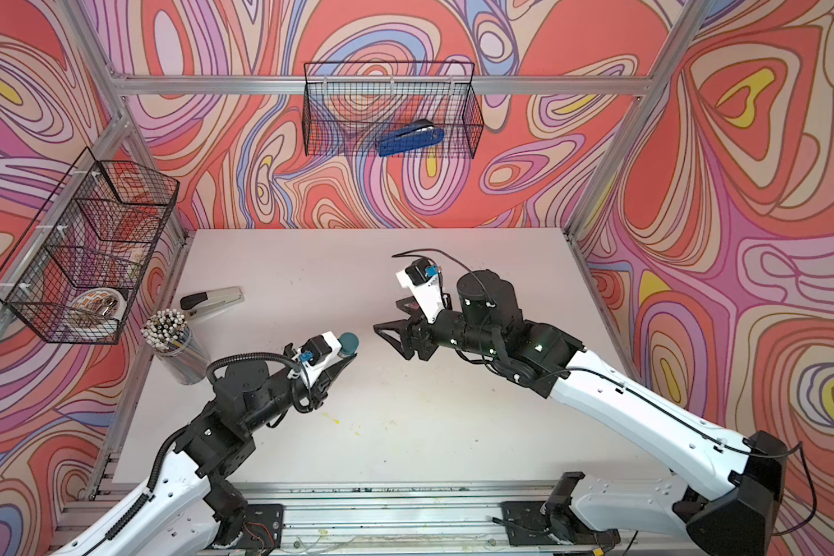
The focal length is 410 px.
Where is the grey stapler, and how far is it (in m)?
(220, 299), 1.049 m
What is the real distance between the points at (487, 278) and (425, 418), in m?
0.456
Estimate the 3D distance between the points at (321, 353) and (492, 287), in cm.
24.2
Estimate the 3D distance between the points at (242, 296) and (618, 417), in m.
0.864
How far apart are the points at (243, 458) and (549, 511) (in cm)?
50.9
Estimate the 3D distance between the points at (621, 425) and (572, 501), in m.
0.249
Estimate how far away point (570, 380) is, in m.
0.485
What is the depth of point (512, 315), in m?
0.532
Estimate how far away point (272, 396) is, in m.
0.573
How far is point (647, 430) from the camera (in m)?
0.443
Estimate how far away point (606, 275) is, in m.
1.115
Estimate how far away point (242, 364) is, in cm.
55.6
